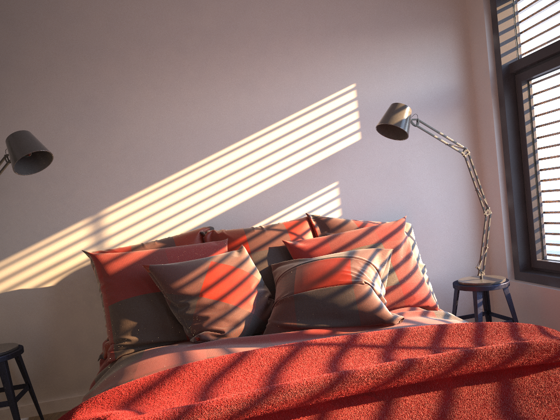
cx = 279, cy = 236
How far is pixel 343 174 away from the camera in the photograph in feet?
10.8

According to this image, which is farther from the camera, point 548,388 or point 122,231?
point 122,231

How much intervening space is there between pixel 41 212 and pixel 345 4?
2.38 metres

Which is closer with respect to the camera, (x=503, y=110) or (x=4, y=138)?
(x=4, y=138)

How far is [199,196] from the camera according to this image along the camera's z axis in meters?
3.11

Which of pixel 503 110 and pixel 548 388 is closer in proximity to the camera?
pixel 548 388

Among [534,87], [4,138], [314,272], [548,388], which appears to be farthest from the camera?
[534,87]

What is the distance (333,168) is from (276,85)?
26.0 inches

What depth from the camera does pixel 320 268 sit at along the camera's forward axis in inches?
92.4

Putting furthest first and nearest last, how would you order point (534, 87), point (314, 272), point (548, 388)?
1. point (534, 87)
2. point (314, 272)
3. point (548, 388)

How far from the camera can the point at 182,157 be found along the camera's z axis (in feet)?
10.1

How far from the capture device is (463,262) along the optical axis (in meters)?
3.47

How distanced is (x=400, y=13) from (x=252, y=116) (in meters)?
1.26

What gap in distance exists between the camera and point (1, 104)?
2.88 metres

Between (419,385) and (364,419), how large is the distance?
0.72 ft

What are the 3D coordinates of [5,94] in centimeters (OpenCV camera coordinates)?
(-163, -85, 288)

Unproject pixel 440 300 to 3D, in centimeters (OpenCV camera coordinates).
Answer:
(114, 45, 345)

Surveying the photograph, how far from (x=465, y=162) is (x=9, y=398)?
320 centimetres

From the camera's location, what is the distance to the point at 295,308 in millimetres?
2217

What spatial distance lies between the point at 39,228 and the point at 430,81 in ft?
9.02

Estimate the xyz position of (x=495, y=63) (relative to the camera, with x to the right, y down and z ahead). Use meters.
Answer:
(1.45, -1.16, 3.25)

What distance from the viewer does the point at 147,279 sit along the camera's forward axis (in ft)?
8.01

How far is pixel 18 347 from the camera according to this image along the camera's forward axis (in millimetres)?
2712
